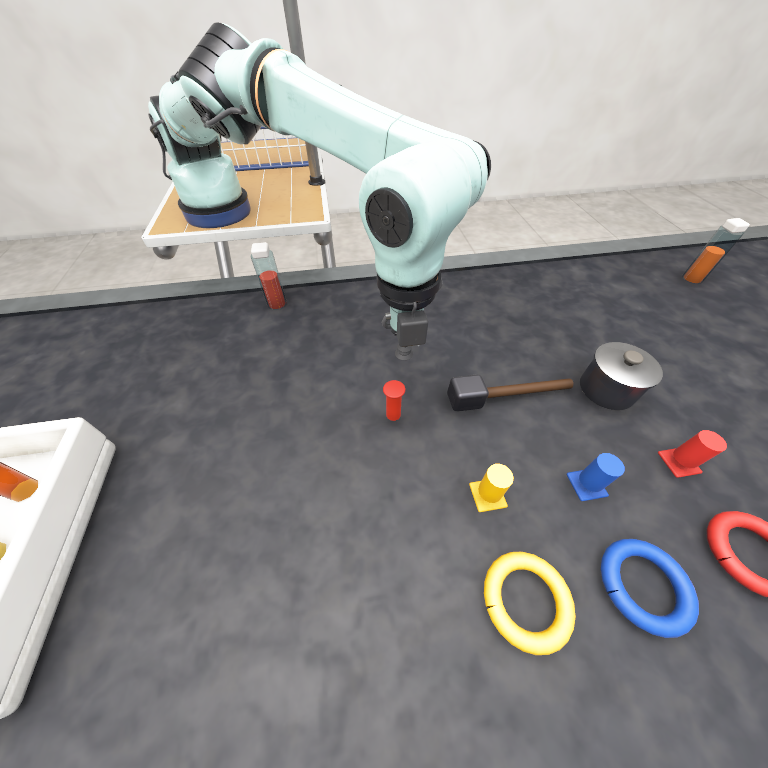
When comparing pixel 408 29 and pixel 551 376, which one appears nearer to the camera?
pixel 551 376

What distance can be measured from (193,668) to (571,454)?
0.608 meters

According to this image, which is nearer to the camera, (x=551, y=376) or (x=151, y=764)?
(x=151, y=764)

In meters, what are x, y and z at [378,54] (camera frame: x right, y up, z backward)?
(-0.037, 2.213, -2.259)

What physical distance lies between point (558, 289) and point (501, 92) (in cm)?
260.8

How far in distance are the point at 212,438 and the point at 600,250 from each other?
1090 mm

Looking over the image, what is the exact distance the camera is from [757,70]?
269.0 cm

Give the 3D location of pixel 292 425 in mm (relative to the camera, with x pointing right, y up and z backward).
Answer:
(-165, -75, -607)

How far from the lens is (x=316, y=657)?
403mm

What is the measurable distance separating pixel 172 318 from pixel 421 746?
879 millimetres

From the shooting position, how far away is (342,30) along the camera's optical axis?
214.6 centimetres

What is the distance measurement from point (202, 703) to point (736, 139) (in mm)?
5090

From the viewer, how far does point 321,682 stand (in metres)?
0.389

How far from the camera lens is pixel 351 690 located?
384mm

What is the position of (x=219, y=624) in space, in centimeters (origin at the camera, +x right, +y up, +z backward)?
(-20.7, -30.3, -42.4)

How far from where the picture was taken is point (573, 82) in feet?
8.378

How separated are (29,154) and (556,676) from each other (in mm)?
3862

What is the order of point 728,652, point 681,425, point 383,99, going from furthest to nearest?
point 383,99 → point 681,425 → point 728,652

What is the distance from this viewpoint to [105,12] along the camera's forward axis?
1.937 meters

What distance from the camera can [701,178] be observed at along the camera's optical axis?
3323 millimetres

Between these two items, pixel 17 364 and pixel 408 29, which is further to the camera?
pixel 408 29

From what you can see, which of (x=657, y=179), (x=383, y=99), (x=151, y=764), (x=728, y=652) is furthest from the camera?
(x=657, y=179)

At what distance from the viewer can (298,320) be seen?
78.6 centimetres
